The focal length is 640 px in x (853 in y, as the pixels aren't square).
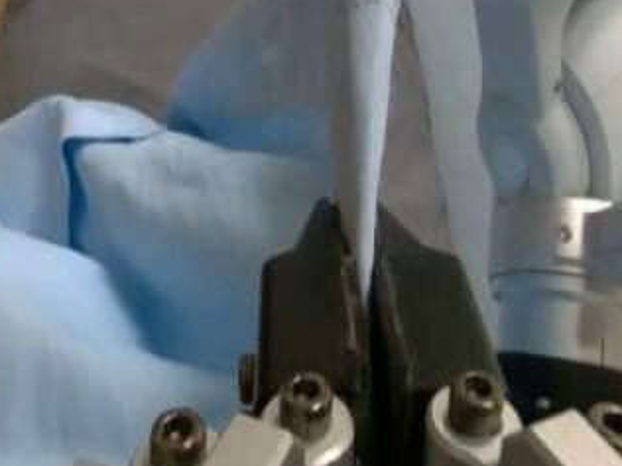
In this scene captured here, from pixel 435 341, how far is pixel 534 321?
0.647 feet

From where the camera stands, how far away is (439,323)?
10.5cm

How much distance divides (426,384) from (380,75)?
0.051 meters

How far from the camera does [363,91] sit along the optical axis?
4.94 inches

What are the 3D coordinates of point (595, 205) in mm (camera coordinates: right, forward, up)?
(116, 266, 8)

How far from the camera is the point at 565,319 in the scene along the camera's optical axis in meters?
0.278

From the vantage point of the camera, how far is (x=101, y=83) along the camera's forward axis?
51.1 centimetres

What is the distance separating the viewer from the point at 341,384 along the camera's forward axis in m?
0.097

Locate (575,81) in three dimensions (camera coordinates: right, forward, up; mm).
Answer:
(108, 268, 47)

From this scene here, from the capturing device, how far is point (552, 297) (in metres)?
0.280

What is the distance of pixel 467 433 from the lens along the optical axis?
0.290 ft

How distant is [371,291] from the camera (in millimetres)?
118

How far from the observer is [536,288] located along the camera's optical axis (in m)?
0.284

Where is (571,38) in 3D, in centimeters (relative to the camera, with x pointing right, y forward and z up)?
(10.7, 26.7, 6.0)
